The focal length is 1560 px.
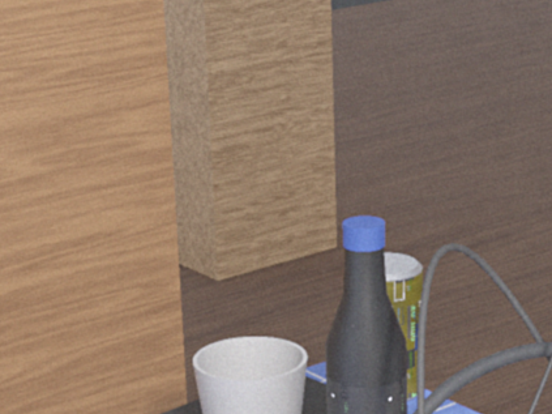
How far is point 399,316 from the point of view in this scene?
1345 mm

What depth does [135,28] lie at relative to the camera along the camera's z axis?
1627mm

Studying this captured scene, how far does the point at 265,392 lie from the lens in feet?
3.847

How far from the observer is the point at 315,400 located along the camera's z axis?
1.386 metres

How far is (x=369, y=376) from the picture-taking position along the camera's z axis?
3.685 feet

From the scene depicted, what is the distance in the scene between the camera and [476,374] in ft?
3.387

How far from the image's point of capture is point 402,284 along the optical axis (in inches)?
52.63

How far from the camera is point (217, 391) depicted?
1179mm
